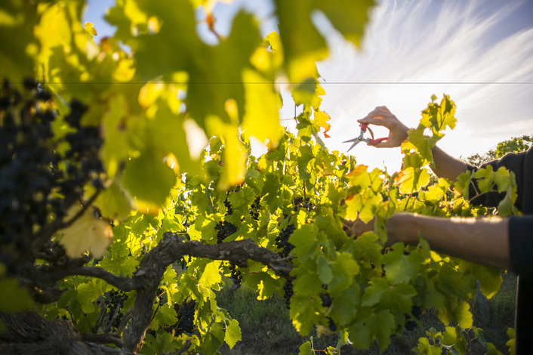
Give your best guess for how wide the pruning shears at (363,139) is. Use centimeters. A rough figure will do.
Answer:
7cm
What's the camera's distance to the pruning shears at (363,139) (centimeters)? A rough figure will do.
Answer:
108cm
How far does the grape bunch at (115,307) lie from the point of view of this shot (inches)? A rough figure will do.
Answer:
47in
